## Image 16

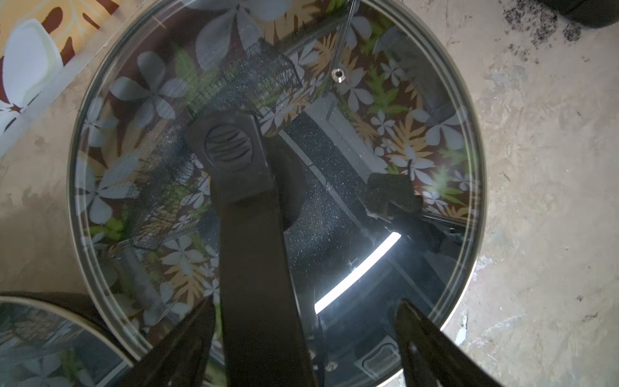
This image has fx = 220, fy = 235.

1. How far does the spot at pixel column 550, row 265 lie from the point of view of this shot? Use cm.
23.4 cm
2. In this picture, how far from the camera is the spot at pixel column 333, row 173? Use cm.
24.2 cm
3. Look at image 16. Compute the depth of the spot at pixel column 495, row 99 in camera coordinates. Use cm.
23.9 cm
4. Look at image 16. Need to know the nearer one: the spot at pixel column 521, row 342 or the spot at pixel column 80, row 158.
the spot at pixel column 80, row 158
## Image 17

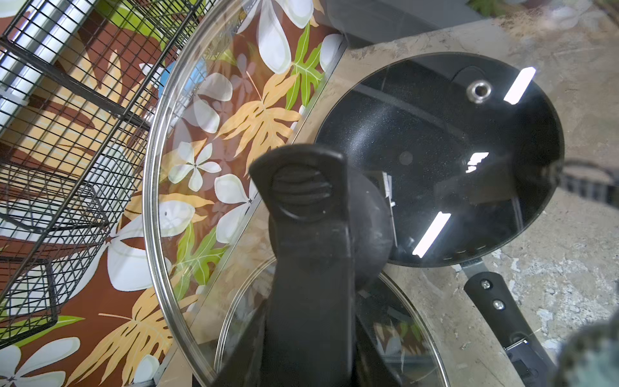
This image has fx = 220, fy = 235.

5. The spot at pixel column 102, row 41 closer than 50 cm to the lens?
yes
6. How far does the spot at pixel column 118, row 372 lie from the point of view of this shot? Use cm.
45.3 cm
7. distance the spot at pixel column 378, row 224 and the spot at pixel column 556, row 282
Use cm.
31.9 cm
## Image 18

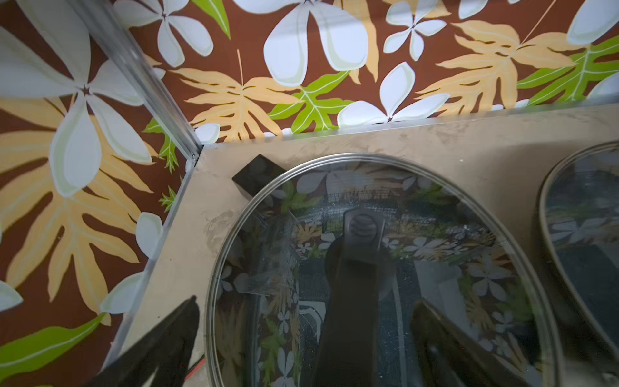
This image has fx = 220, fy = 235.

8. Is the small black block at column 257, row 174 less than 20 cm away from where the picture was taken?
no
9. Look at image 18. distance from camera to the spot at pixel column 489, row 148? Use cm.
38.6 cm
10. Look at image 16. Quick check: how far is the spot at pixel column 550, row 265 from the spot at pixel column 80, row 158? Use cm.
43.4 cm
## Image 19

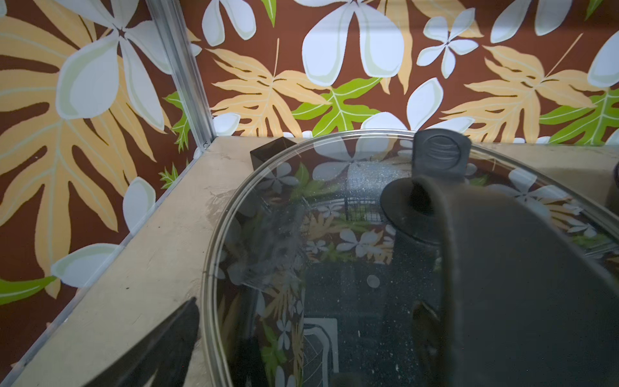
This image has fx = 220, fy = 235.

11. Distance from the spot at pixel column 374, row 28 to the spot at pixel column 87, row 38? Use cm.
41.3 cm
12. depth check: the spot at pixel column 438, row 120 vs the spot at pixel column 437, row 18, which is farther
the spot at pixel column 438, row 120
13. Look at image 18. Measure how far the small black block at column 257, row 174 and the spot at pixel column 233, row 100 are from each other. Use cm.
19.2 cm
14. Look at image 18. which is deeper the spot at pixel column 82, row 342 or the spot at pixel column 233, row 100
the spot at pixel column 233, row 100
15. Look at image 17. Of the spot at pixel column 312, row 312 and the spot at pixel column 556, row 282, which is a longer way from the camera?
the spot at pixel column 556, row 282
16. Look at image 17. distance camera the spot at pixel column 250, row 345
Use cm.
6.8 cm
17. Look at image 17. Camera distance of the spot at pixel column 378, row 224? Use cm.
9.6 cm
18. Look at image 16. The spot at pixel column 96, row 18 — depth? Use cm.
27.8 cm
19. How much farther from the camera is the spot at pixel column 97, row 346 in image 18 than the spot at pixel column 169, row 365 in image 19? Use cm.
23.8 cm
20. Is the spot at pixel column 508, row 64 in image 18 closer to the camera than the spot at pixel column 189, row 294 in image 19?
no
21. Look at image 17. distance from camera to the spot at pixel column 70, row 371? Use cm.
38.6 cm
